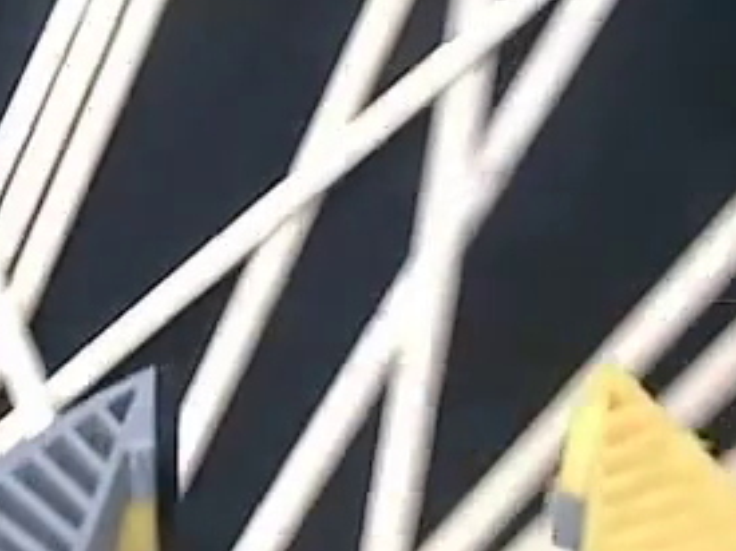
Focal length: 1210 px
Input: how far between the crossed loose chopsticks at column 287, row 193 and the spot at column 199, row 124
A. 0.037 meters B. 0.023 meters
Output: B. 0.023 meters
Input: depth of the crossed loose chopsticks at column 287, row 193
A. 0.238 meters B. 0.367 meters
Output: A. 0.238 meters
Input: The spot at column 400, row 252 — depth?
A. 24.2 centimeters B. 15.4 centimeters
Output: A. 24.2 centimeters
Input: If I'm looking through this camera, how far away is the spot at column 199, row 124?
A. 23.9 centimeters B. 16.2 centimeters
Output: A. 23.9 centimeters
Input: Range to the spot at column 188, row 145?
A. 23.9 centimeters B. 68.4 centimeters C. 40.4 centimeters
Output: A. 23.9 centimeters
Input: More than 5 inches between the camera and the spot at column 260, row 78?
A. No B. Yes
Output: B. Yes
